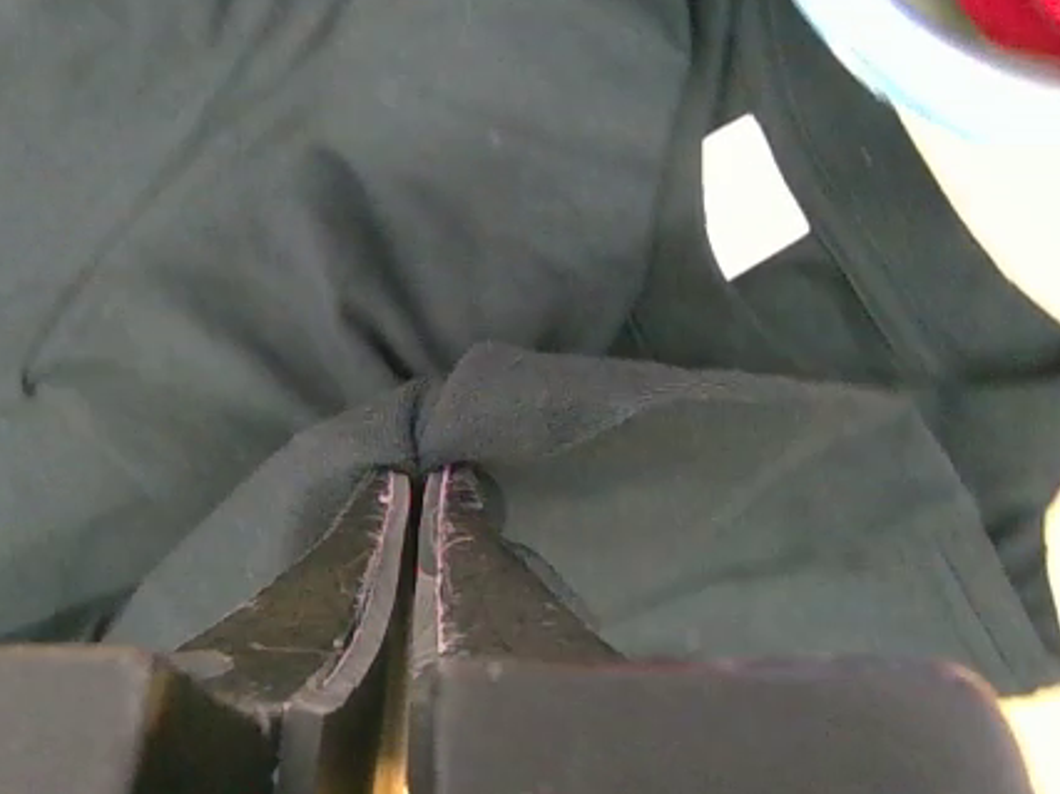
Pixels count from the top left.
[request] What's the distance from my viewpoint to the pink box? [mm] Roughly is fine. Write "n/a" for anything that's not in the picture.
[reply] n/a
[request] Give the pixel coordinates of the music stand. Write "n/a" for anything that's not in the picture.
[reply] n/a
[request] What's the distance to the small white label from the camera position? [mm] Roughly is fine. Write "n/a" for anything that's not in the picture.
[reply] 246 mm.
